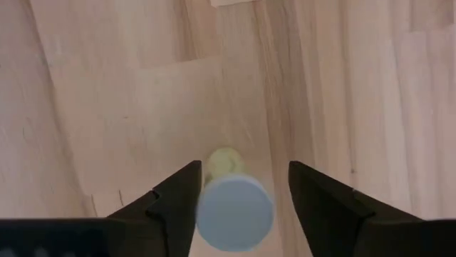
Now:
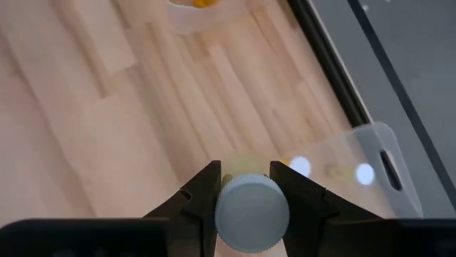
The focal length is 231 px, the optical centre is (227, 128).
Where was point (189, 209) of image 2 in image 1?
on the gripper
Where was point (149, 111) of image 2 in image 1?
[277, 120]
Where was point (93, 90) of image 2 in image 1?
[166, 35]
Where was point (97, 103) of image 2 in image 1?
[169, 70]
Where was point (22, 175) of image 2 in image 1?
out of view
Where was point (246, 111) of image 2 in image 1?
out of view
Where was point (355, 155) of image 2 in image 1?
out of view
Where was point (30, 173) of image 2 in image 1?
[3, 185]
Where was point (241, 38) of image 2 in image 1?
out of view
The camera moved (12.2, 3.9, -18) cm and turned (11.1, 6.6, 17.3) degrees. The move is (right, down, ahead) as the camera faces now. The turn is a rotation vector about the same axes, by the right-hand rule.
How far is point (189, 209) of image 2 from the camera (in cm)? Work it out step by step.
Match in image 1: it moves with the camera, so can't triangulate
Depth: about 6.1 cm
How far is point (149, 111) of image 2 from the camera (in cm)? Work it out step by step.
Match in image 1: (277, 120)
Lens distortion: small
With the camera's turn undone = (277, 120) rotated by (-11.1, -6.6, -17.3) degrees = (252, 154)
Shift in x = 252 - 149 = 103 px
Pixels from centre = 252 - 227 = 25 px
Depth = (focal length * move right - pixels from centre * move ahead) / shift = (231 * 12.2 - 25 * (-18)) / 103 = (2818.2 - (-450)) / 103 = 3268.2 / 103 = 31.7 cm
